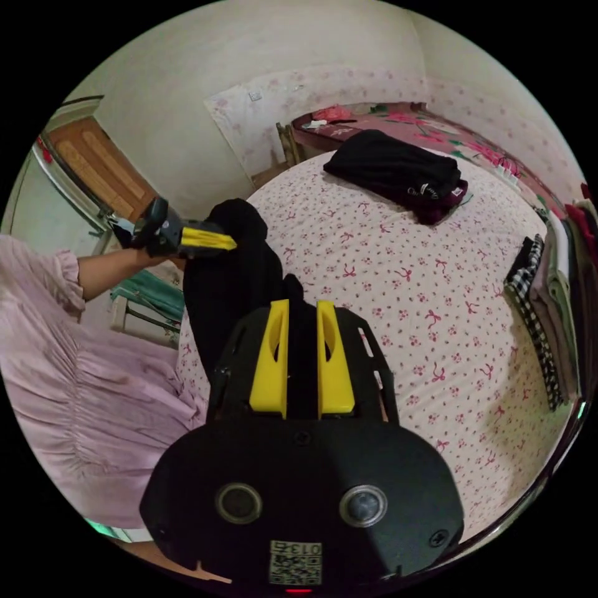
Estimate depth: the point at x=442, y=403. No need to be exact.
Answer: Roughly 182 millimetres.
The point at x=273, y=233 — depth? No need to be exact.
Answer: Roughly 402 millimetres.
How far from the camera would you say the point at x=211, y=174 is? No need to be exact.
Answer: Roughly 1312 millimetres.
How far is the point at x=331, y=266 from me, looking through this camera? No need to be exact.
Answer: Roughly 320 millimetres.
